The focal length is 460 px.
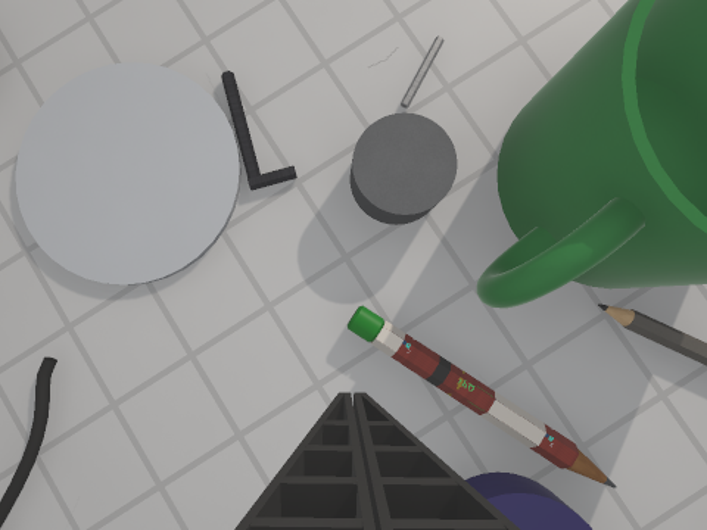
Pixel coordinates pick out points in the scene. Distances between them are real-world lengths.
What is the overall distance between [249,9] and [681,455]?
243 mm

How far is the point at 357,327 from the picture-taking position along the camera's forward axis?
6.66 inches

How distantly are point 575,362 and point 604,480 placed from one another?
42 mm

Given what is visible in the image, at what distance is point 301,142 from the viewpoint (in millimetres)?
184

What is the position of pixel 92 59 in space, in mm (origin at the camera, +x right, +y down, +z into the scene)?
(-110, -86, 183)

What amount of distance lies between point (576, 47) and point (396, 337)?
139 millimetres

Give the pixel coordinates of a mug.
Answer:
(609,158)

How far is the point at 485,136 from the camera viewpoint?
18.8 cm

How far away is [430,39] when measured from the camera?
0.625 ft

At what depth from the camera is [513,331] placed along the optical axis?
7.17 inches

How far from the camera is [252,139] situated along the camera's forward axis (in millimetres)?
183

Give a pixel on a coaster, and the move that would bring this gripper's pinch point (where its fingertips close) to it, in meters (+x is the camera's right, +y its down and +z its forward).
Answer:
[128,174], offset (-0.089, -0.078, 0.043)

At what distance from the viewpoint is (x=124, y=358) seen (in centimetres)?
17.3

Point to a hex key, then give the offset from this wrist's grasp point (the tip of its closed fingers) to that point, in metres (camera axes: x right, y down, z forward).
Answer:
(246, 140), offset (-0.042, -0.091, 0.046)

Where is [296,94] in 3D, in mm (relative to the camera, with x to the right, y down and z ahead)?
(-24, -70, 186)

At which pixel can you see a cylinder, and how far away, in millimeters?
[402, 168], 164 millimeters

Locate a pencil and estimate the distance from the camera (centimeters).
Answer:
(473, 395), 16.9 centimeters

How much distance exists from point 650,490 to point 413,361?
0.101m

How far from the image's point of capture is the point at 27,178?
0.173m
